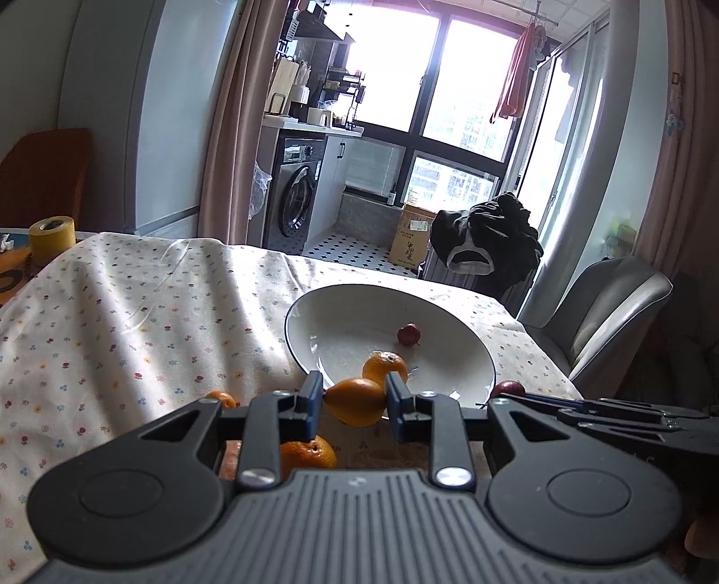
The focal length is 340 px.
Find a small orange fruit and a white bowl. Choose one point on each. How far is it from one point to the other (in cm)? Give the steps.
Small orange fruit: at (358, 402), depth: about 13.1 cm
White bowl: at (333, 325), depth: about 34.7 cm
Difference in the image plane: about 2.9 cm
Depth difference = 34.7 - 13.1 = 21.6 cm
Straight-line distance = sqrt(difference in the image plane^2 + depth difference^2) = sqrt(2.9^2 + 21.6^2) = 21.8 cm
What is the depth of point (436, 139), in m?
2.457
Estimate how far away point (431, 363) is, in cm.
34.3
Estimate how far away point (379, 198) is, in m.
2.769
